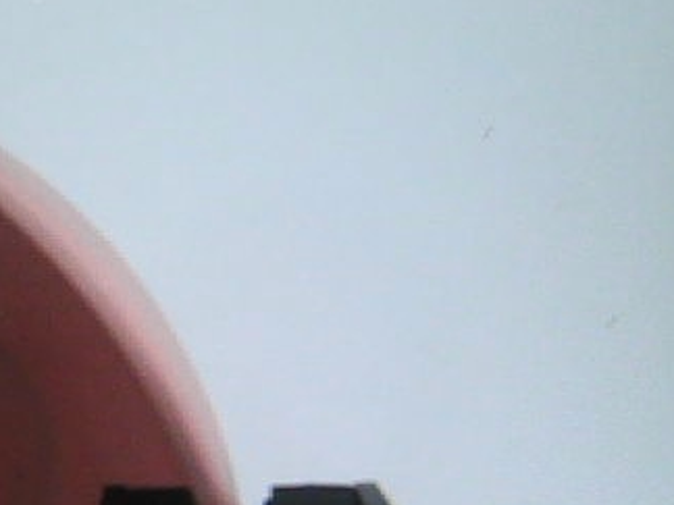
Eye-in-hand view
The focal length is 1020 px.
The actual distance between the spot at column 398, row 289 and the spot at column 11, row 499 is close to 239 mm.
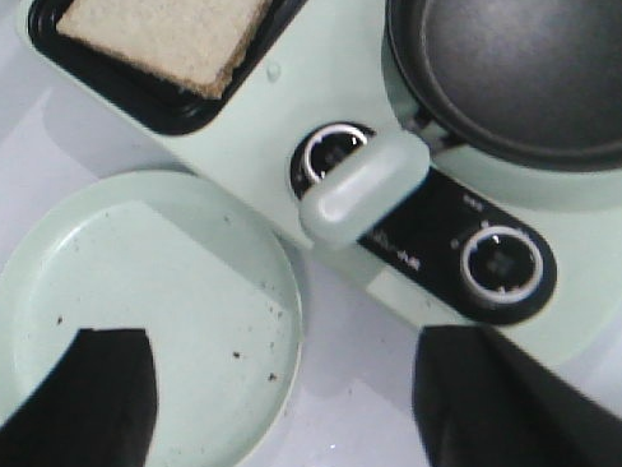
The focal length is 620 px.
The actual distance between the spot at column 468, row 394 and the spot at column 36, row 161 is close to 361 mm.
